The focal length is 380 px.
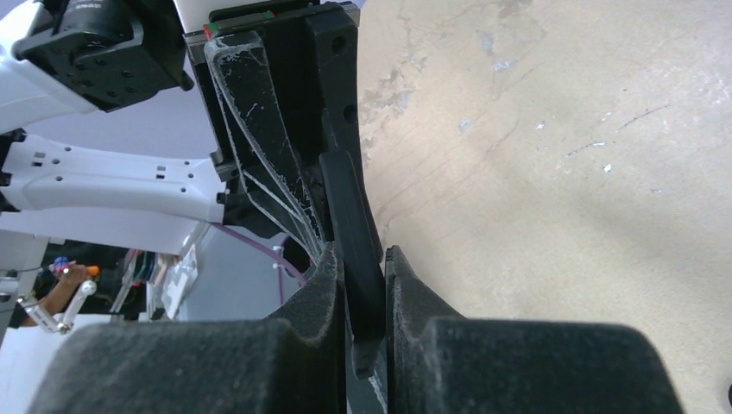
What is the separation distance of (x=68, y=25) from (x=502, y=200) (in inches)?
13.12

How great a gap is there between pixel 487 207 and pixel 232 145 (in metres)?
0.243

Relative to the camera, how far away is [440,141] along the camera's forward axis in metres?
0.413

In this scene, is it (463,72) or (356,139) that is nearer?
(356,139)

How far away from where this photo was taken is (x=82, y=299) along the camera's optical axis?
1.365 metres

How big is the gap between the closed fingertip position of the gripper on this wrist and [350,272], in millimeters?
30

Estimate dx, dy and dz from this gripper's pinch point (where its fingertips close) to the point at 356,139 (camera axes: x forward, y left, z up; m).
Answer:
(0.038, 0.006, 0.052)

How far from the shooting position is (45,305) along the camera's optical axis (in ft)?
4.067

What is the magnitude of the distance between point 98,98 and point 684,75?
402 mm

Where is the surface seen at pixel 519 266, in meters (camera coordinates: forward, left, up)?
(0.318, -0.124, -0.045)

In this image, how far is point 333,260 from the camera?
122 mm

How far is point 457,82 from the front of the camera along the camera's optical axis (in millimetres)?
415

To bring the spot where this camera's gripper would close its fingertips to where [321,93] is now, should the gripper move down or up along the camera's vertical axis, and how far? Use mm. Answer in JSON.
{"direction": "up", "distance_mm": 70}

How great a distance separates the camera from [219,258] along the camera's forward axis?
2.546ft

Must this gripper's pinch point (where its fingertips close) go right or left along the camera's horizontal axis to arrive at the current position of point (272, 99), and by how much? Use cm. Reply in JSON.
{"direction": "left", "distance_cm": 4.1}

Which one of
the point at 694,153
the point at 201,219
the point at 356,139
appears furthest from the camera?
the point at 201,219

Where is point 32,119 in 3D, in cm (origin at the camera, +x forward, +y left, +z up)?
(27.6, 25.4, 7.0)

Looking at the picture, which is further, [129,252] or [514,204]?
[129,252]

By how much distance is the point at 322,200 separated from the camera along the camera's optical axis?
18.3cm

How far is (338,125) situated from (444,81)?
0.949 feet

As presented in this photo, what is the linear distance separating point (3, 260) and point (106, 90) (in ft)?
3.484

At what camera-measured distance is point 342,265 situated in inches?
4.69

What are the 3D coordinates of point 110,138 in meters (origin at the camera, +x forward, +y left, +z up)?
(0.634, 0.448, 0.128)

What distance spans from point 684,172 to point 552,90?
0.125 metres

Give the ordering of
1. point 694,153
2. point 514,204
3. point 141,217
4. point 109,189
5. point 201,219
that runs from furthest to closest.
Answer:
point 141,217, point 201,219, point 109,189, point 514,204, point 694,153

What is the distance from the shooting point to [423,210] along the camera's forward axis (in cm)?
41.0
